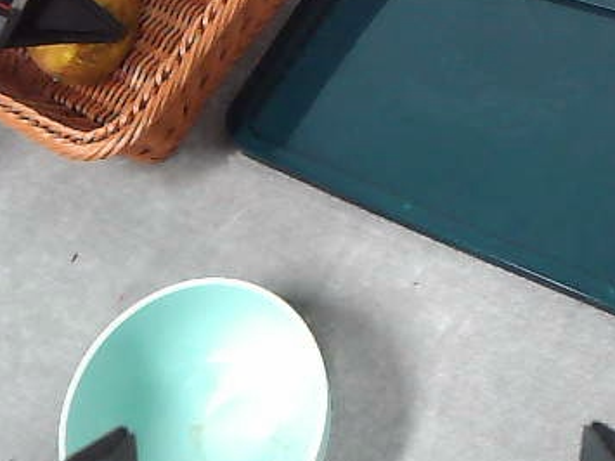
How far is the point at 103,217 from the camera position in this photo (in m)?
0.458

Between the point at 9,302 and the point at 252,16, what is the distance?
21.1cm

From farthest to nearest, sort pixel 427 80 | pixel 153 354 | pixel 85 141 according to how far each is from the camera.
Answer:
pixel 427 80
pixel 85 141
pixel 153 354

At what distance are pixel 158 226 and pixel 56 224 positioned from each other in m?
0.066

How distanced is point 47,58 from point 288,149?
0.148m

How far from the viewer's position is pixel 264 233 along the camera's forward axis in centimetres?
42.1

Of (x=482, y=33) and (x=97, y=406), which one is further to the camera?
(x=482, y=33)

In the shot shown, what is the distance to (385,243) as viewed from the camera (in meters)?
0.396

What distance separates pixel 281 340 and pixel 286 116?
13.4 centimetres

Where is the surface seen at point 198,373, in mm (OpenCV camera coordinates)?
(-54, 72, 393)

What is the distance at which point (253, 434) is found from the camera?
37.4 cm

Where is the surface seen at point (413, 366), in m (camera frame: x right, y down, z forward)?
(0.050, 0.064, 0.363)

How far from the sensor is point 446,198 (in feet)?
1.287

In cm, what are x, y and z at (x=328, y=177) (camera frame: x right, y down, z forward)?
(1.1, -2.8, 41.7)

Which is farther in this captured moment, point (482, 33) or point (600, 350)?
point (482, 33)

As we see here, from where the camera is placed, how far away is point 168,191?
452mm

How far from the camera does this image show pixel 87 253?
1.477 ft

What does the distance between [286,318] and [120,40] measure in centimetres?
21.1

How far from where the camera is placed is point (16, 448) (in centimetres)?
41.0

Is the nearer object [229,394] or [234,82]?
[229,394]

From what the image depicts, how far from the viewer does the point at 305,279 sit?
0.401m

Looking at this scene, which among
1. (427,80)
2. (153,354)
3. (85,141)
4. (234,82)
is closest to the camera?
(153,354)

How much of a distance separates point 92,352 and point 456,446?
16.7 centimetres
